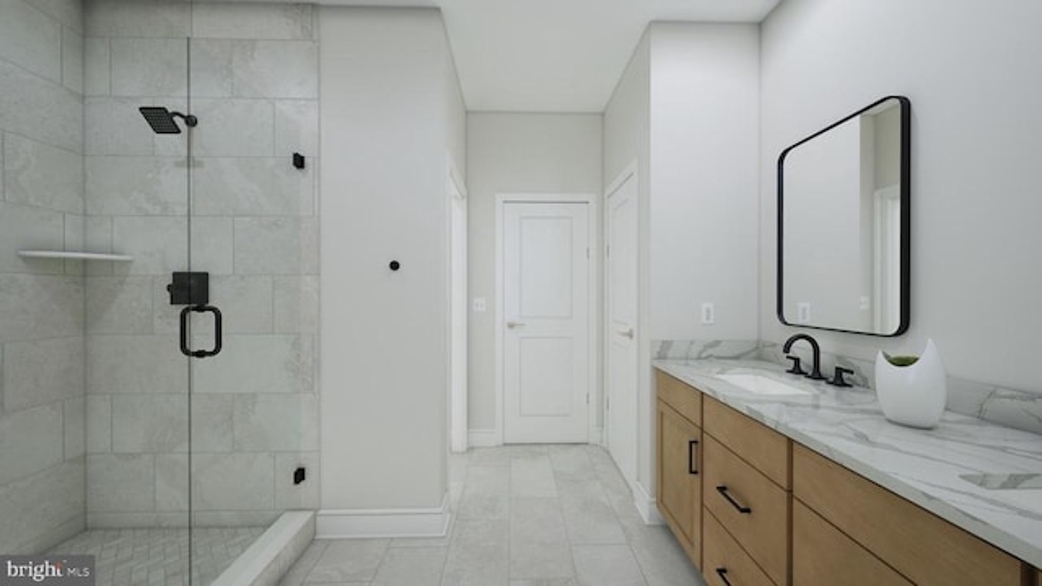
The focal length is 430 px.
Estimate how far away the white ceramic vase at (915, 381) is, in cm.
111.5
